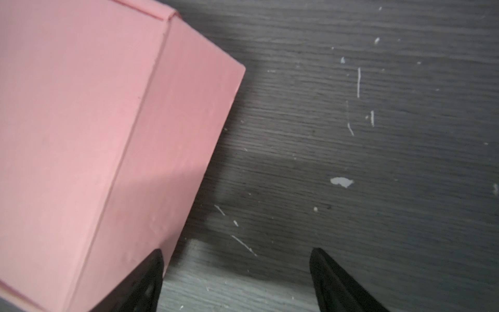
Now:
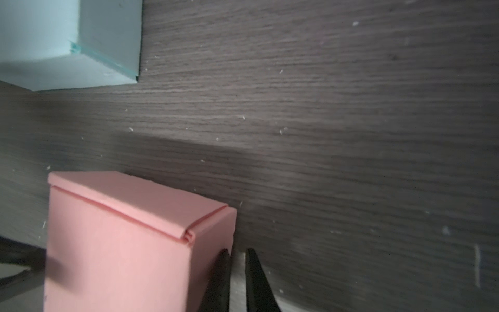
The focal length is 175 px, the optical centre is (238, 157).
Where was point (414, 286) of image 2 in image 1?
[321, 104]
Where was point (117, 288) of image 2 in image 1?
[56, 78]
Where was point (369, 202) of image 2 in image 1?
[296, 45]
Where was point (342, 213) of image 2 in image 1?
[277, 55]
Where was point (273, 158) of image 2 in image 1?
[224, 12]
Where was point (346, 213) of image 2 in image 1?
[280, 55]
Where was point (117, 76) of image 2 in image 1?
out of view
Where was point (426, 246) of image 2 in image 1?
[330, 73]
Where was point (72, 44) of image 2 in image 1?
out of view
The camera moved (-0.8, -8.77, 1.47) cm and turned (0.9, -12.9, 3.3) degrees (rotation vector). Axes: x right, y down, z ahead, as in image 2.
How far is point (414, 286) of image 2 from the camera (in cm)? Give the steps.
Same point in image 1: (321, 104)
Lens distortion: small, but non-square pixels can throw off triangulation
Depth ≈ 8.0 cm
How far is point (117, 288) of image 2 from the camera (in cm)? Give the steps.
Same point in image 1: (56, 78)
Lens distortion: small, but non-square pixels can throw off triangulation
Depth ≈ 8.3 cm
